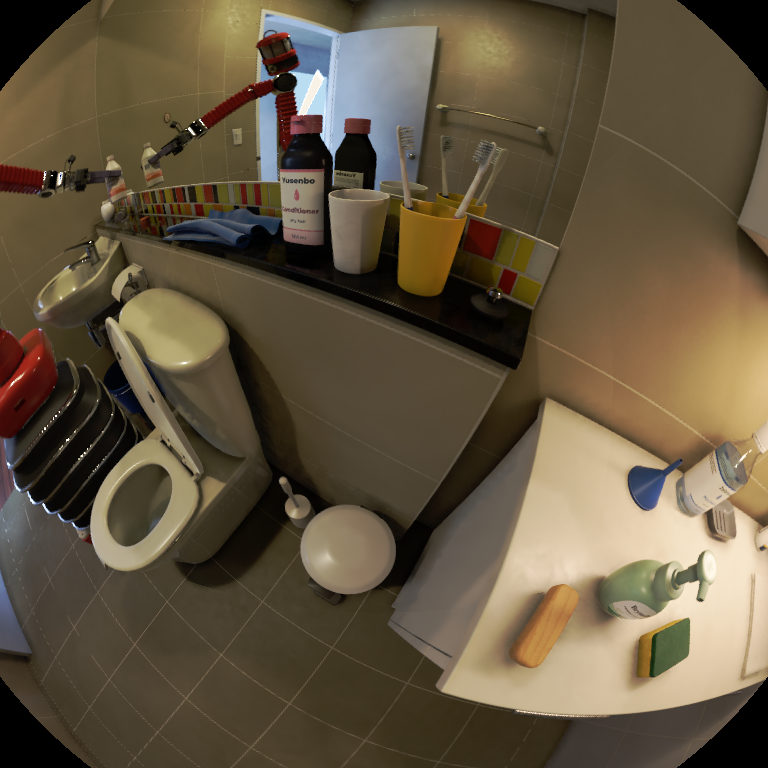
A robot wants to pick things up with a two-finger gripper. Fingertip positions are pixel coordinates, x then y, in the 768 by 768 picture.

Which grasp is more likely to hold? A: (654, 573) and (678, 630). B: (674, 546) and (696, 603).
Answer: B

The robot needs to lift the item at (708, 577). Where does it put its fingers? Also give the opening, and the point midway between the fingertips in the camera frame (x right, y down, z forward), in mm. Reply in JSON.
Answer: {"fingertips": [[672, 573], [695, 592]], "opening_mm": 55, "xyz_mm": [285, 189, 118]}

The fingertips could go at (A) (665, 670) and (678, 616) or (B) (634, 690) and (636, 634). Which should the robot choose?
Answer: A

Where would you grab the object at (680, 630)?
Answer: [[637, 683], [648, 625]]

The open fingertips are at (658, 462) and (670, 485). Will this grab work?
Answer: Yes

